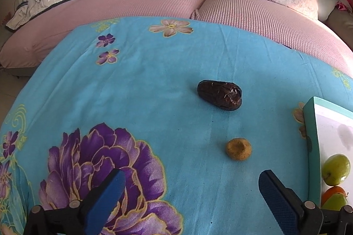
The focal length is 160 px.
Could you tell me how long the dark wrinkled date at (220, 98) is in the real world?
Approximately 5.3cm.

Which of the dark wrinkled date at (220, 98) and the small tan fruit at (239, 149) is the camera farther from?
The dark wrinkled date.

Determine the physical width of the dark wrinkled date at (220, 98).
Approximately 3.0cm.

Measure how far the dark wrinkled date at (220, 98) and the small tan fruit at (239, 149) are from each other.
Approximately 6.0cm.

